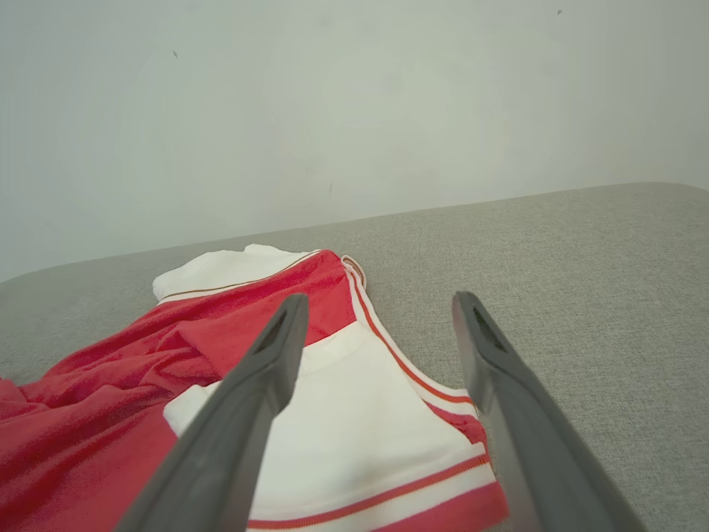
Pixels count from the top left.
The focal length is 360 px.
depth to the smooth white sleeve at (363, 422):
18.1 cm
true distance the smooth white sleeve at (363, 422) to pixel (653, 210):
36.9 cm
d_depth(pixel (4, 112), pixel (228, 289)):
35.9 cm
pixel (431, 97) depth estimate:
57.0 cm
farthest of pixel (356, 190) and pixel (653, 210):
Pixel (356, 190)
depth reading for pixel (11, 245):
81.5 cm
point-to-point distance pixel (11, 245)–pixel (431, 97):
90.9 cm
